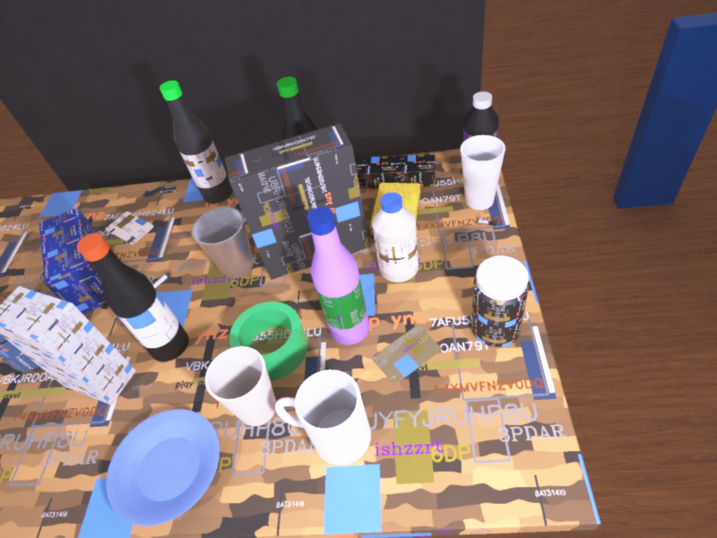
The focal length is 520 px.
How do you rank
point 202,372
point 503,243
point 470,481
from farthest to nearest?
1. point 503,243
2. point 202,372
3. point 470,481

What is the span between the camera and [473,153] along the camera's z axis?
0.853 meters

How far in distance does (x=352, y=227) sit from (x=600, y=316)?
3.962 ft

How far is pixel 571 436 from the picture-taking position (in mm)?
620

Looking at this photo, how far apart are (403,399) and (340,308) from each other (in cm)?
14.6

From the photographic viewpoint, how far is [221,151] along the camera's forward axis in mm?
1274

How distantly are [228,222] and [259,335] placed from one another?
0.200 metres

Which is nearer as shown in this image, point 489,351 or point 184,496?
point 184,496

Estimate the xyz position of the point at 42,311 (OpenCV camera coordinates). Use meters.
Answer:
(-0.386, 0.052, 0.629)

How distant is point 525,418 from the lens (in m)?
0.642

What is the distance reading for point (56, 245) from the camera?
2.728 feet

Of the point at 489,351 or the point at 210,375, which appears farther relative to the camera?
the point at 489,351

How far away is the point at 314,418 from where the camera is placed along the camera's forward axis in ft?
2.129

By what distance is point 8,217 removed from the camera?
1043 mm

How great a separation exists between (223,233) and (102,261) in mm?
258

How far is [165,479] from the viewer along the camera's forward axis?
64.9cm

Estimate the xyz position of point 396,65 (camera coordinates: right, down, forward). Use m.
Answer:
(0.082, -0.434, 1.103)
